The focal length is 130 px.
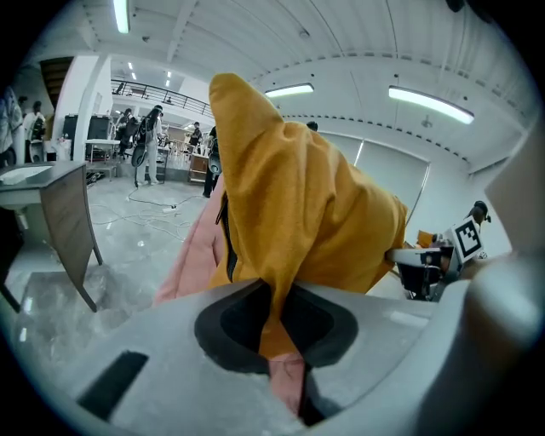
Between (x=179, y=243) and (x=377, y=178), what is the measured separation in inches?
161.67

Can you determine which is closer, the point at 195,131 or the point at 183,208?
the point at 183,208

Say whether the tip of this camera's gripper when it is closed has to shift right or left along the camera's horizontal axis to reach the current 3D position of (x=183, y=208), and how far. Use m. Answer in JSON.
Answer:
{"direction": "left", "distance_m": 1.458}

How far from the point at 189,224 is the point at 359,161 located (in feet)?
13.07

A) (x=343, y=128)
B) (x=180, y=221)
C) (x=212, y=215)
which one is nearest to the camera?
(x=212, y=215)

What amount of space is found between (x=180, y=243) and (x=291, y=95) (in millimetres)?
3855

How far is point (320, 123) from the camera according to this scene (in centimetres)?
328.9

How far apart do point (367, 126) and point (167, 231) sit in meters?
4.59

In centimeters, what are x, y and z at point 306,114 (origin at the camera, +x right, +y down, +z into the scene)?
(101.7, -309.3, 331.3)

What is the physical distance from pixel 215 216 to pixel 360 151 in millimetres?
3896

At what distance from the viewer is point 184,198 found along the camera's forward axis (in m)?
2.12

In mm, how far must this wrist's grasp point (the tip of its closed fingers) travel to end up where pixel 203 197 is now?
2775

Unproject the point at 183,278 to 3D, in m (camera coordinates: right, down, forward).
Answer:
(-0.245, 0.174, 0.288)

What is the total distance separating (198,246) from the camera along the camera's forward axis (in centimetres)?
35.6

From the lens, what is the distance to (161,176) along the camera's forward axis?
95.29 inches

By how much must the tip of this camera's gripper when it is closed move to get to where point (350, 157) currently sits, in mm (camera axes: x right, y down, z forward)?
(2097, -1623, 2916)

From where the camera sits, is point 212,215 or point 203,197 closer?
point 212,215

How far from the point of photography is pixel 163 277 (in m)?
0.80

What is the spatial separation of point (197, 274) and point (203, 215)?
7.64 inches

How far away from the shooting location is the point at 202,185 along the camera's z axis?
10.364 feet

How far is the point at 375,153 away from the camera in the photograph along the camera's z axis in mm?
2594

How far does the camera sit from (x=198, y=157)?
2837 mm

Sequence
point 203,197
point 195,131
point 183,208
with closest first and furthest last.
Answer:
point 183,208, point 203,197, point 195,131

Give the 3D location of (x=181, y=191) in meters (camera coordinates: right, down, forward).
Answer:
(-1.960, -0.502, 2.399)

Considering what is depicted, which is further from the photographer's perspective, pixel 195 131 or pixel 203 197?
pixel 195 131

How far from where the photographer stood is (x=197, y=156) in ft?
9.15
